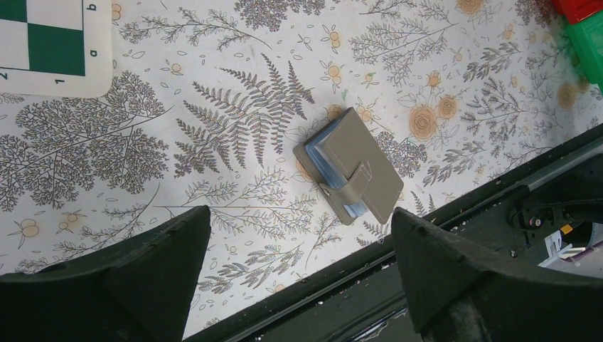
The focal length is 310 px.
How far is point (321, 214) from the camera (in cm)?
33.0
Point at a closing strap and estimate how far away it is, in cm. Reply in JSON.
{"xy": [346, 195], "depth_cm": 28.2}
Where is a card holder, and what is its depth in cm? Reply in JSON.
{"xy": [373, 185], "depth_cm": 30.3}
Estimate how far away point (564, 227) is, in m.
0.462
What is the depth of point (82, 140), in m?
0.255
